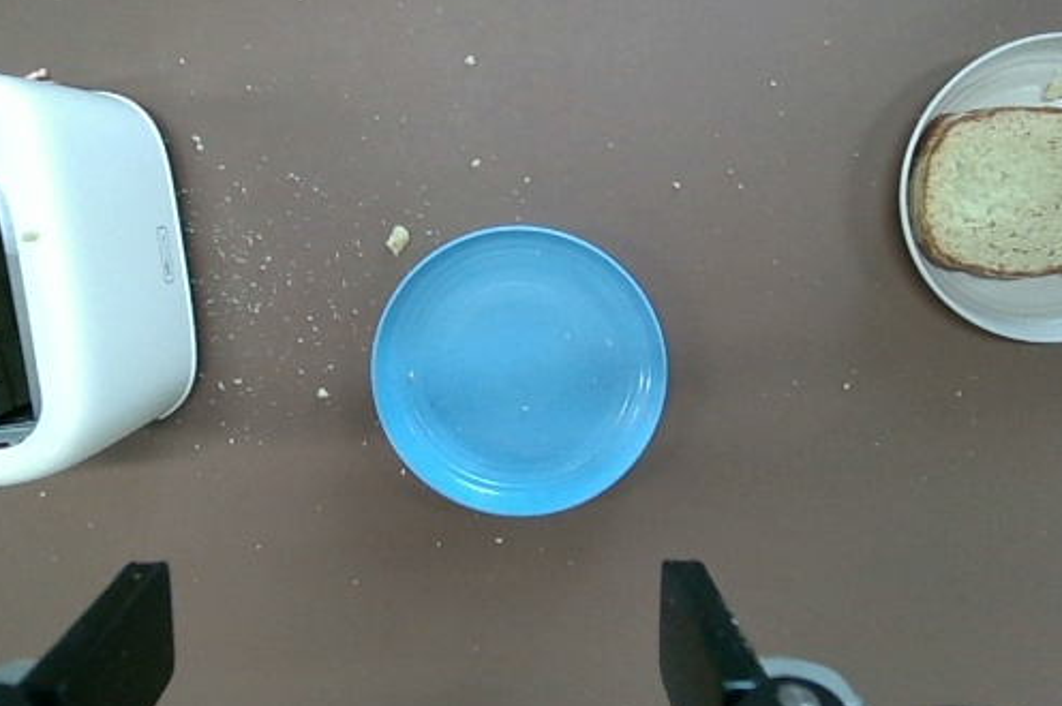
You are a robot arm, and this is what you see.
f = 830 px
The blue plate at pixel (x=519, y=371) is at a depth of 23 in.
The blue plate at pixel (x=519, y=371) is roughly 8 in across.
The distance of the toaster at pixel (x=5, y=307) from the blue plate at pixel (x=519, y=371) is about 12 in.
